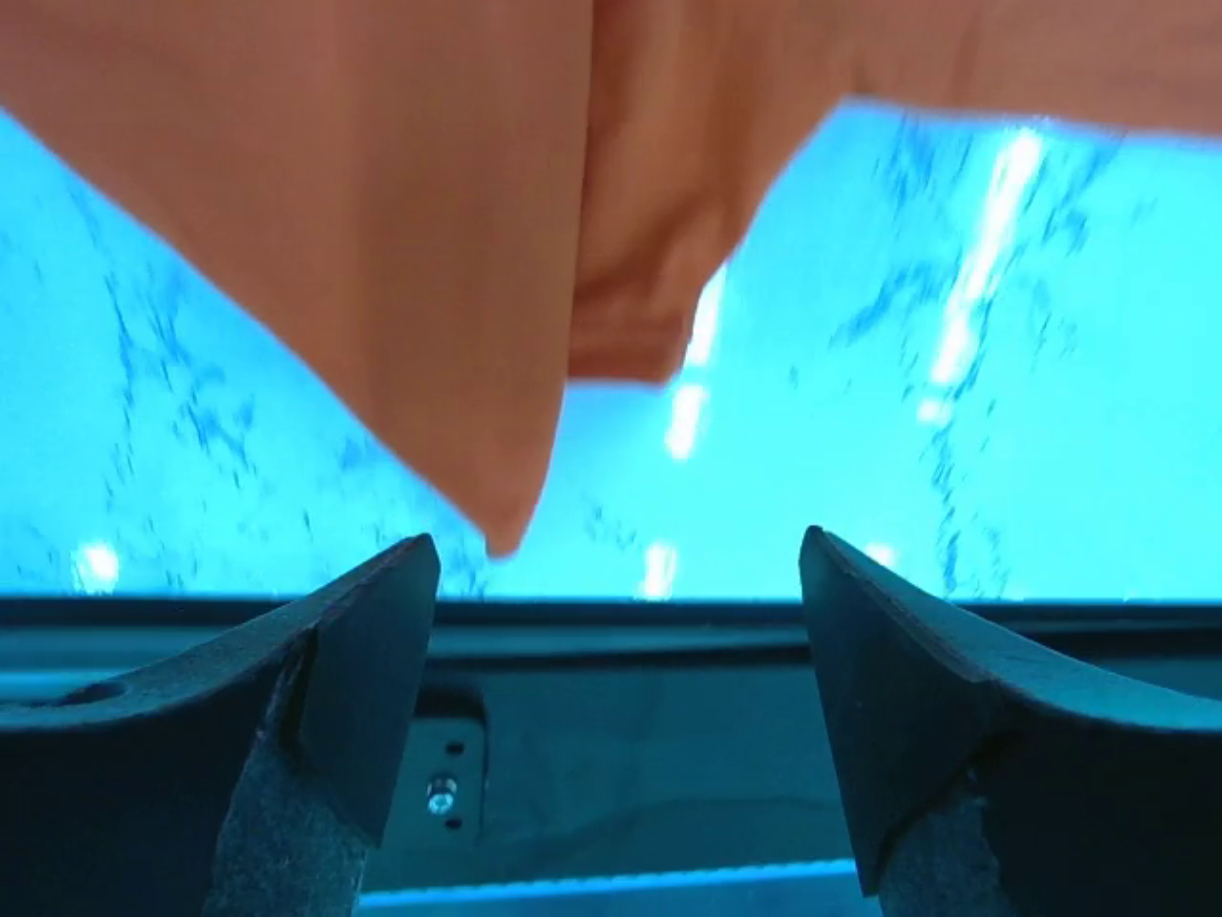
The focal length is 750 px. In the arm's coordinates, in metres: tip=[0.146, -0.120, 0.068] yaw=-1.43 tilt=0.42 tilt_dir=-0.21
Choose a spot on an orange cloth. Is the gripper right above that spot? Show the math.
Orange cloth: pixel (472, 201)
Where the gripper would land: (579, 422)
Gap right in the image ≈ -0.023 m
Gap up in the image ≈ 0.059 m
Image right, in the arm's axes = (cos(yaw), sin(yaw)) = (cos(-1.43), sin(-1.43)) = (0.140, -0.990)
Image up, in the arm's axes = (-sin(yaw), cos(yaw)) = (0.990, 0.140)
Move = gap right · image right + gap up · image up = -0.023 · (0.140, -0.990) + 0.059 · (0.990, 0.140) = (0.055, 0.031) m
Target = tip + move = (0.146, -0.120) + (0.055, 0.031) = (0.201, -0.089) m
Length of the move = √(0.055² + 0.031²) = 0.063 m
Lined up (within 0.02 m)? 0.063 ≥ 0.02, so no
